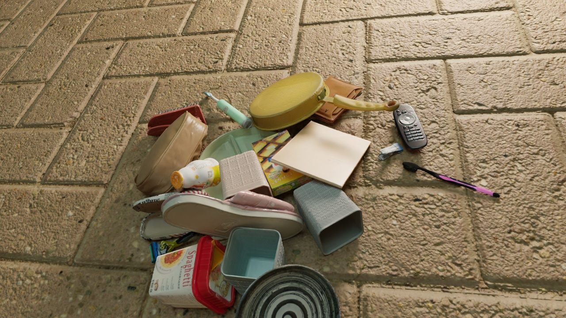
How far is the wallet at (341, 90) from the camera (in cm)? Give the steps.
Edge pixels: (344, 81), (328, 123)
Physical size ≈ 11.0 cm
Size in pixels = √((344 - 328)² + (123 - 81)²) = 45 px
Focal length ≈ 410 px
Distance from the camera = focal length × physical size / size in pixels = 410 × 11.0 / 45 = 100.2 cm
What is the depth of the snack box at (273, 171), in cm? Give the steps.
Edge pixels: (270, 135), (293, 189)
Physical size ≈ 12.6 cm
Size in pixels = √((293 - 270)² + (189 - 135)²) = 59 px
Distance from the camera = focal length × physical size / size in pixels = 410 × 12.6 / 59 = 87.6 cm
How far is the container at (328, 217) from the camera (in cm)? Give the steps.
Edge pixels: (310, 181), (347, 244)
Physical size ≈ 13.8 cm
Size in pixels = √((347 - 310)² + (244 - 181)²) = 73 px
Distance from the camera = focal length × physical size / size in pixels = 410 × 13.8 / 73 = 77.5 cm
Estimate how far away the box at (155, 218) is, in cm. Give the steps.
Edge pixels: (133, 207), (208, 195)
Physical size ≈ 15.7 cm
Size in pixels = √((208 - 133)² + (207 - 195)²) = 76 px
Distance from the camera = focal length × physical size / size in pixels = 410 × 15.7 / 76 = 84.7 cm
